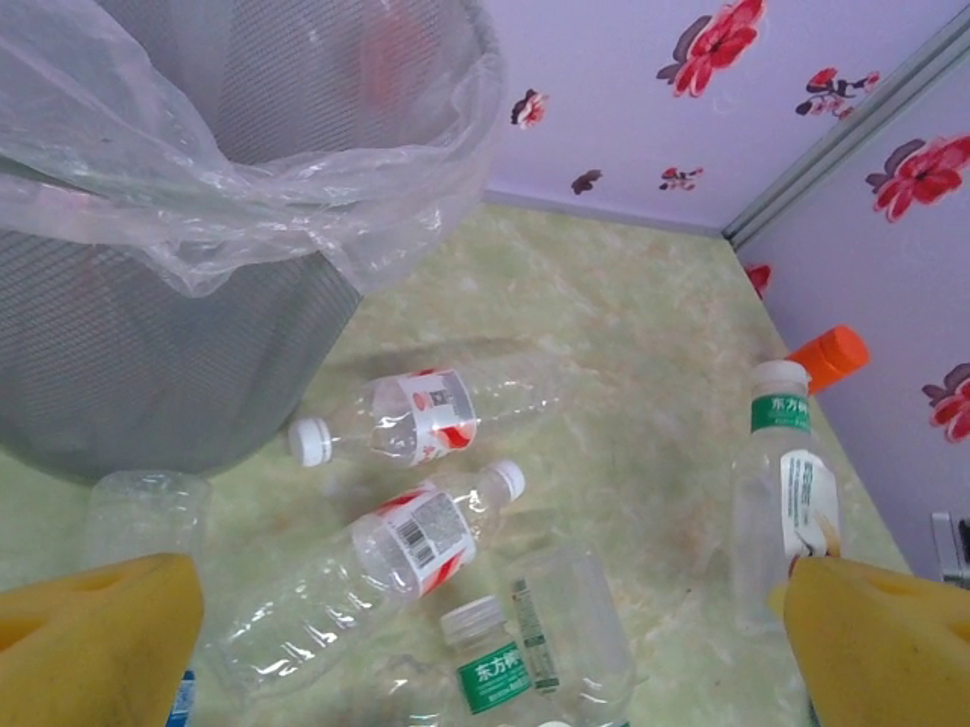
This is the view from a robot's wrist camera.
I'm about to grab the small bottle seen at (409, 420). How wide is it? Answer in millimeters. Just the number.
63
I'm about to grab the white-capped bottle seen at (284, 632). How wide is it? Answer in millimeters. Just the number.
58
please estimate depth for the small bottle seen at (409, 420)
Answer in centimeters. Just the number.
40.5
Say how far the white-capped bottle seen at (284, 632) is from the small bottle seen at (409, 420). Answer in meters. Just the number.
0.150
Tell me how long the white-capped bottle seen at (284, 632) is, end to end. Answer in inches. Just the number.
8.6
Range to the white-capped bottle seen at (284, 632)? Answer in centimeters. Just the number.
35.6
